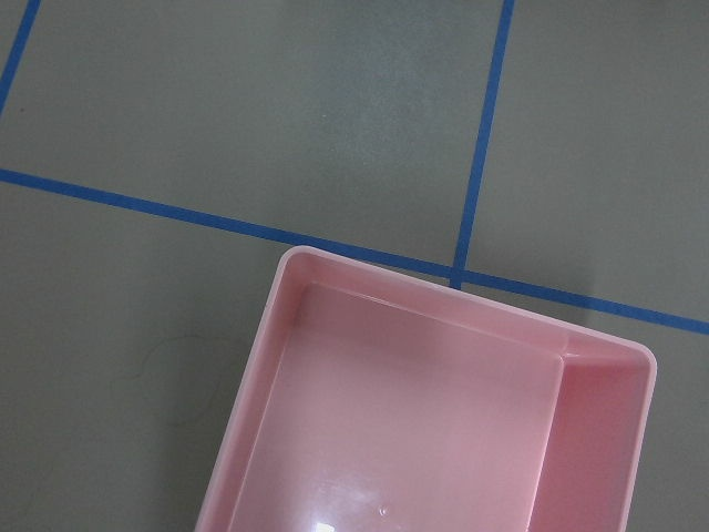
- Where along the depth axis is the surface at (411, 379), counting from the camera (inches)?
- 16.1 in.
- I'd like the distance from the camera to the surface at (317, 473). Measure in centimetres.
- 39.6 cm.
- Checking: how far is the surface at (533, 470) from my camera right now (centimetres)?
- 40.4 cm.
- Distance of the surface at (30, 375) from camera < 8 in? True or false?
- False.
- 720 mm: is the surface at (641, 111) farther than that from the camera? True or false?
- False.
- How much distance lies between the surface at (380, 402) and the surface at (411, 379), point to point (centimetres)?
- 3.1 cm.
